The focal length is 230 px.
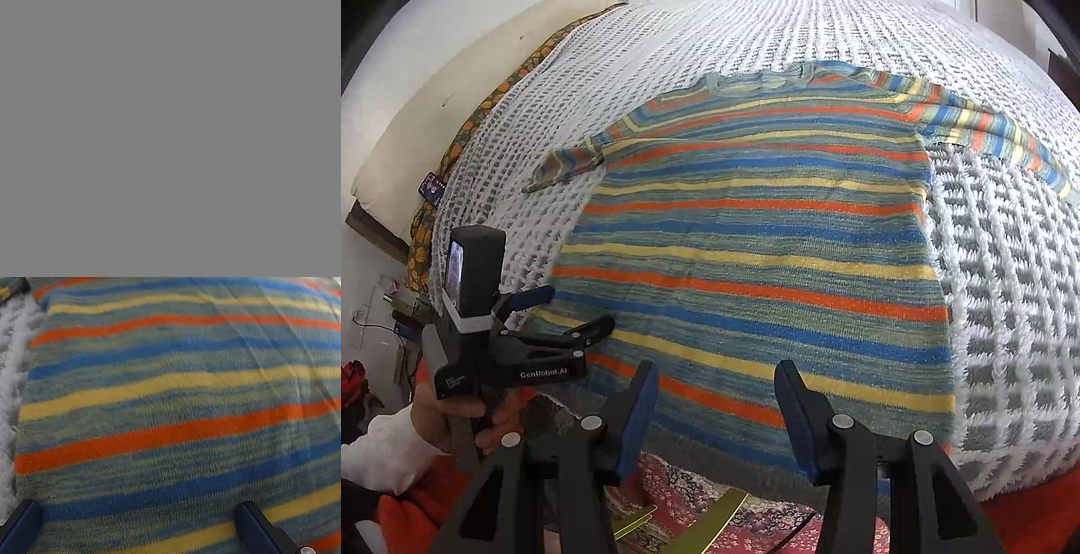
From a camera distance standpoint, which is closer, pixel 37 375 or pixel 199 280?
pixel 37 375

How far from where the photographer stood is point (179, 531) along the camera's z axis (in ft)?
0.286

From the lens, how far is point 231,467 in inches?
3.95

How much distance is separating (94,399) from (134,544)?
0.234 feet

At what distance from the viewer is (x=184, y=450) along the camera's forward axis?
0.102 m

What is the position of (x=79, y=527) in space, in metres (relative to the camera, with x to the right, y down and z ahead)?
(-0.037, 0.047, 0.083)

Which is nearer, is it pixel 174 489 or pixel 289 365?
pixel 174 489

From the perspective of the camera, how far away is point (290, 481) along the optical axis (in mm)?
99

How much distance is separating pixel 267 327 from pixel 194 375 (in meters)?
0.081

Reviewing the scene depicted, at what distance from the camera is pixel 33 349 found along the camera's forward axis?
0.129 meters

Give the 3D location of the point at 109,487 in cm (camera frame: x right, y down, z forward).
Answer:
(-2.5, 3.0, 9.2)

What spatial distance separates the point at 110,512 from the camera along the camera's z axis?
0.287 ft

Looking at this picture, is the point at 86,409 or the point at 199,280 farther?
the point at 199,280

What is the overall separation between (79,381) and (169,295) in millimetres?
100

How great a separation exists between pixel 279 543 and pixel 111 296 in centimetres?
18.5

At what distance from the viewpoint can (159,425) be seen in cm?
10.7

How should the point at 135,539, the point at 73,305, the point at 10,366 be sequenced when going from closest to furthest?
the point at 135,539
the point at 10,366
the point at 73,305

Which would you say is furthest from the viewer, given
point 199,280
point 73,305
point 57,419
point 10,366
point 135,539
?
point 199,280

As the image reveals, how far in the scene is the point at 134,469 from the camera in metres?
0.096

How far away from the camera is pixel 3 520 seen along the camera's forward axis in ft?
0.258

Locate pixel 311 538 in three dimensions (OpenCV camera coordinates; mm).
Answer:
(72, 57, 88)

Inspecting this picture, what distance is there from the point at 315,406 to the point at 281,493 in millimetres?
60

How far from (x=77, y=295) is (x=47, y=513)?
0.524ft
